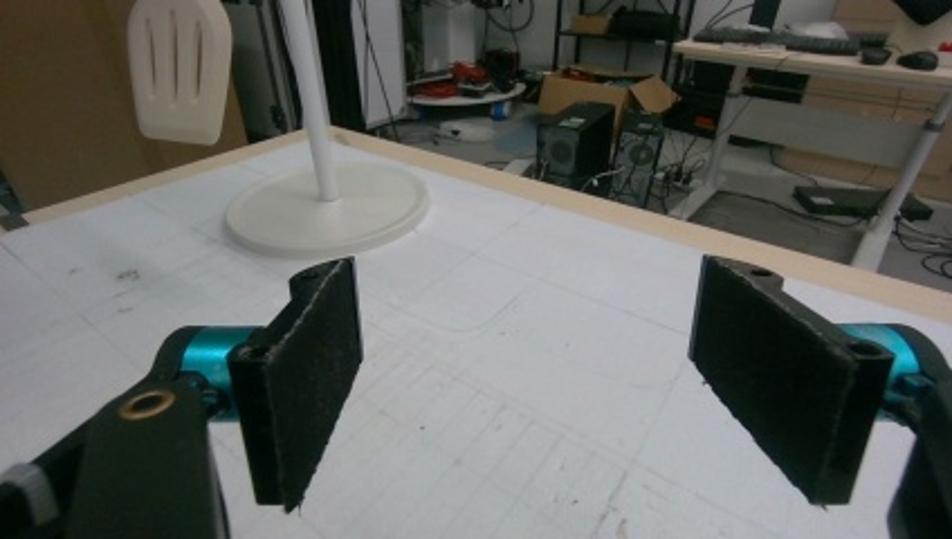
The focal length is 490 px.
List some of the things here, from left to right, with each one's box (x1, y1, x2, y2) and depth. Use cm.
- white desk: [0, 133, 952, 539]; 32.5 cm
- cardboard box: [0, 0, 247, 209]; 145.1 cm
- white slotted spatula: [128, 0, 231, 144]; 28.0 cm
- white utensil stand: [225, 0, 429, 261]; 50.0 cm
- black computer tower: [537, 101, 615, 195]; 171.3 cm
- cardboard box: [539, 65, 678, 133]; 245.2 cm
- black metal shelf: [552, 0, 696, 81]; 286.9 cm
- black computer tower: [613, 110, 665, 209]; 170.7 cm
- white desk: [671, 40, 952, 272]; 153.5 cm
- black keyboard: [694, 27, 885, 56]; 133.4 cm
- black computer mouse: [860, 47, 891, 65]; 122.1 cm
- black computer mouse: [896, 52, 939, 72]; 116.0 cm

